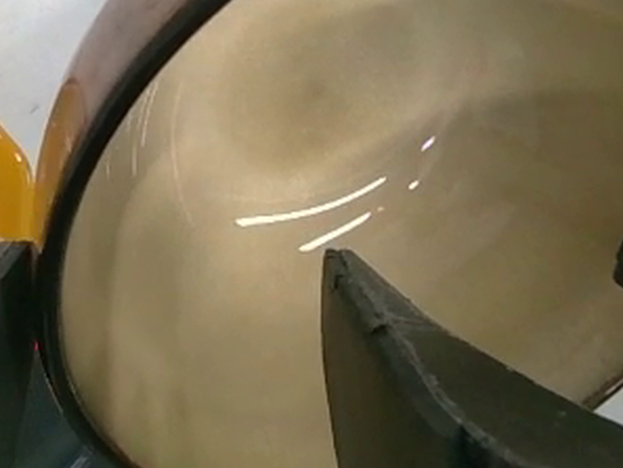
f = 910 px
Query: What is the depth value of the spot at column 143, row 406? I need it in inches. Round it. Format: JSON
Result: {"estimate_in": 6}
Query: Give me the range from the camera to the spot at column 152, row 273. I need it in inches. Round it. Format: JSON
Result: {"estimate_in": 6}
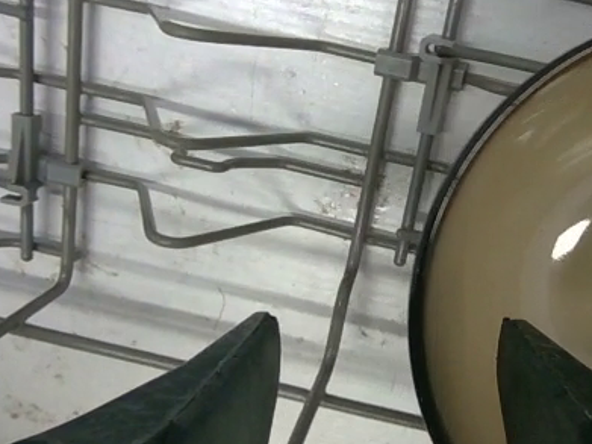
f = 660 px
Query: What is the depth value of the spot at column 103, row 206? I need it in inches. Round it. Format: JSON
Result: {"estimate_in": 10}
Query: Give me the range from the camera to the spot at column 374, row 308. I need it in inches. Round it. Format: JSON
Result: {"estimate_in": 9}
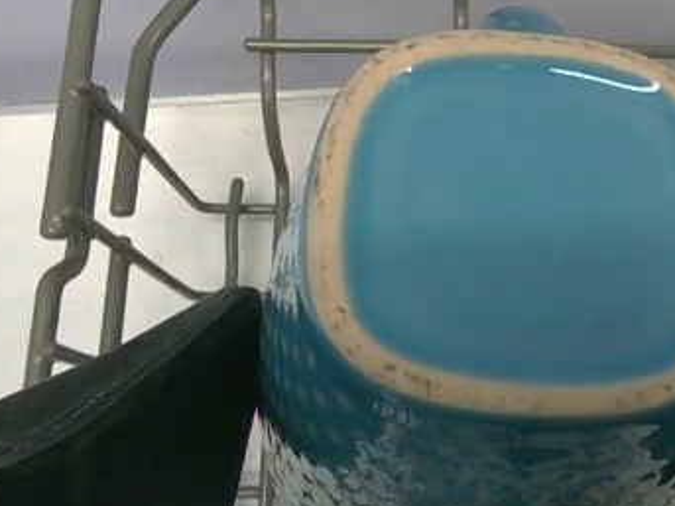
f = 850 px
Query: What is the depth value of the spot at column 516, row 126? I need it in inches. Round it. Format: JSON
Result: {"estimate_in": 4}
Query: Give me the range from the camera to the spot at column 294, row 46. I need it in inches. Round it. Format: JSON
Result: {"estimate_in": 9}
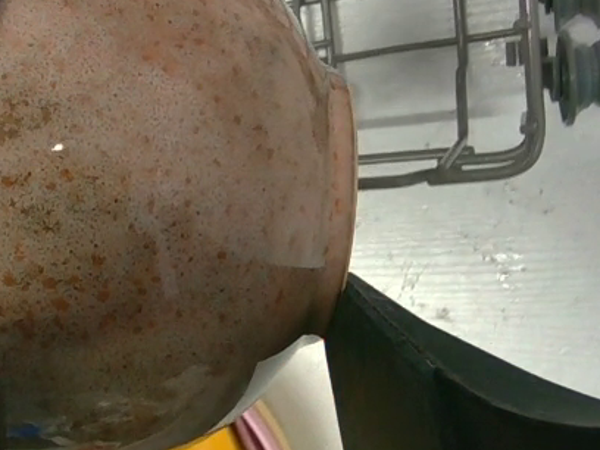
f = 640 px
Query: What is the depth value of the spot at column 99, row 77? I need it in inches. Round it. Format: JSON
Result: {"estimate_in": 4}
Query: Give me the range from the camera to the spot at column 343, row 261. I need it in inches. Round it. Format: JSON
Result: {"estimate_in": 5}
